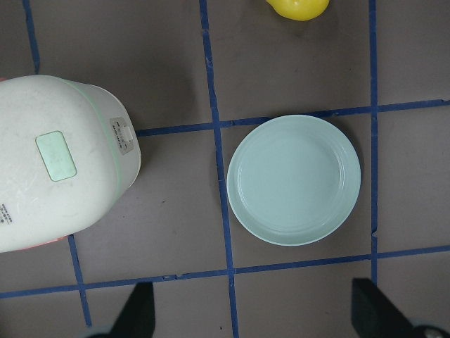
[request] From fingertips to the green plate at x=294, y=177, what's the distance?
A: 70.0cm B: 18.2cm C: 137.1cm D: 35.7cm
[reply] D
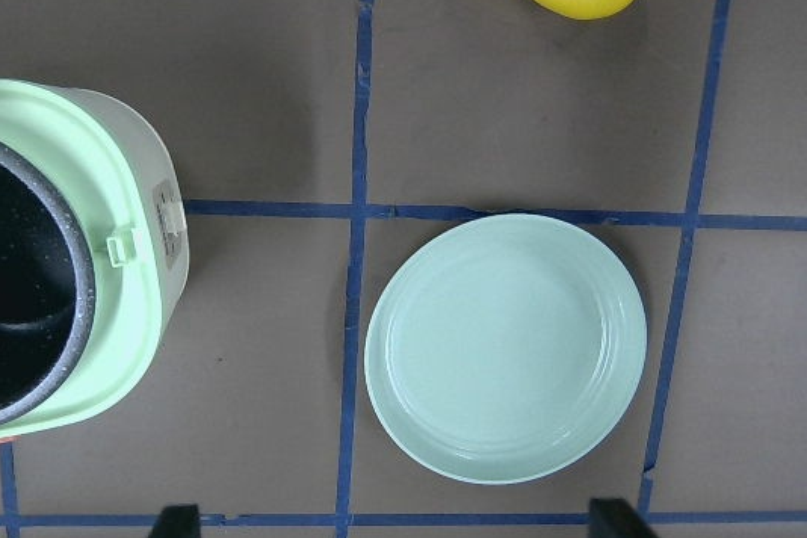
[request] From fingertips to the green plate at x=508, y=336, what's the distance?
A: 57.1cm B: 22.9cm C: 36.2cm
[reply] C
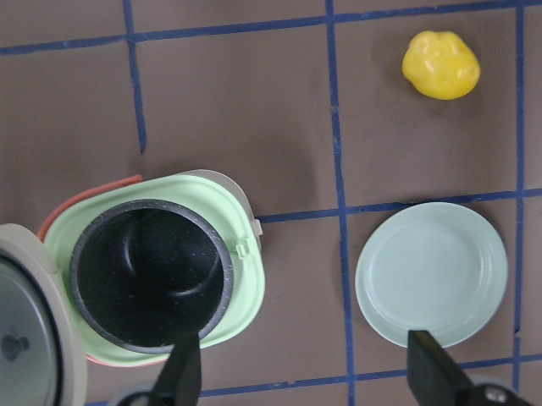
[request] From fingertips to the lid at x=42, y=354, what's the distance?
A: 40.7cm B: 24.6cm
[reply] B
